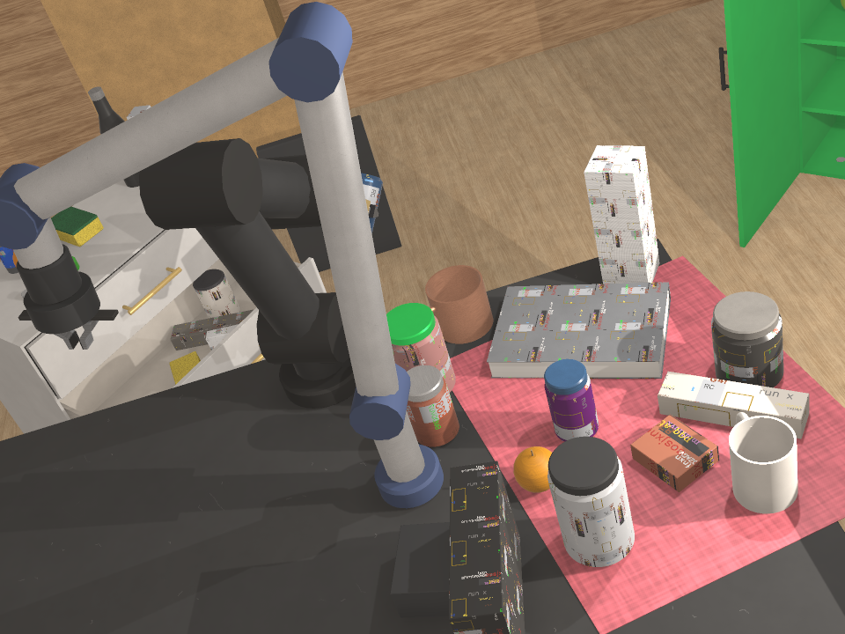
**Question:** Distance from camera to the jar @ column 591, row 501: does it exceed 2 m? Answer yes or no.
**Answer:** no

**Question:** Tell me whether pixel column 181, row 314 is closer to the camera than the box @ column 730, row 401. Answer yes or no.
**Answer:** no

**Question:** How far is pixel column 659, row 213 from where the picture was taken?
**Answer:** 3.08 m

